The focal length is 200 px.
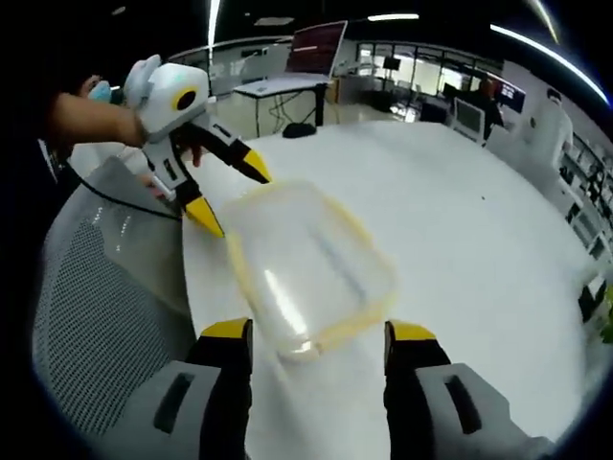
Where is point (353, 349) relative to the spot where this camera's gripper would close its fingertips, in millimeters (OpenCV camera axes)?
(26, 56, 41)

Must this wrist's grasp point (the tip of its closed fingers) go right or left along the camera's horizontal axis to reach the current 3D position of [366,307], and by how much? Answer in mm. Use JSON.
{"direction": "right", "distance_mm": 43}

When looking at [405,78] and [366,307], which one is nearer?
[366,307]

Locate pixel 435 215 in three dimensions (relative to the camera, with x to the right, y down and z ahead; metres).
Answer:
(0.206, -0.030, 0.302)

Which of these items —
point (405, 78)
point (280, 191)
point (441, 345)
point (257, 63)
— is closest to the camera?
point (441, 345)

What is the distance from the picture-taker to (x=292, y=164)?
40.6cm

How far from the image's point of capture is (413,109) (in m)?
3.790

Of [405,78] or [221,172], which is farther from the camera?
[405,78]

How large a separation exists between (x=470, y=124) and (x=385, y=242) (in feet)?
7.787

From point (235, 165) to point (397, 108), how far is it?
200.00 inches

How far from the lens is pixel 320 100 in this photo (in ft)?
2.378

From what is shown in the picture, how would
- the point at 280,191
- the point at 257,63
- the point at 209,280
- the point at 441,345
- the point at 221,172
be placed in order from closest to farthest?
the point at 441,345 → the point at 209,280 → the point at 280,191 → the point at 221,172 → the point at 257,63

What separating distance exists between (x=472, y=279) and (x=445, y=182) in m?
0.259

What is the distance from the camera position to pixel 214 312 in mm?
191

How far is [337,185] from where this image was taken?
13.78 inches

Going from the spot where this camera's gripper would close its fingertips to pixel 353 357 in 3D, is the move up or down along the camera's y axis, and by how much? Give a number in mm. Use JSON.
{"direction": "down", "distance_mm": 63}

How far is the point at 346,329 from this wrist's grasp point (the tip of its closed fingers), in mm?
71

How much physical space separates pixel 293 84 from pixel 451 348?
0.734 metres

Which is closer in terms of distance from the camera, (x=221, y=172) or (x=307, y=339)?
(x=307, y=339)

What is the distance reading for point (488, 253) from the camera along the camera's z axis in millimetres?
242

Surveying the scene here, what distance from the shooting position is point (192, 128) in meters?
0.175

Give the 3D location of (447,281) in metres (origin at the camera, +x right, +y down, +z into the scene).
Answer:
(0.171, 0.062, 0.215)

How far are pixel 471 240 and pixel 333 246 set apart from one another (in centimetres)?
23.7

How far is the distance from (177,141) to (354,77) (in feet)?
17.067

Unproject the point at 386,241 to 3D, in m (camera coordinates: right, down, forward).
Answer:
(0.097, 0.012, 0.261)

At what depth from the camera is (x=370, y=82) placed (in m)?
3.864

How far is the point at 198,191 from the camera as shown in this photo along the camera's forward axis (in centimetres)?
17.4
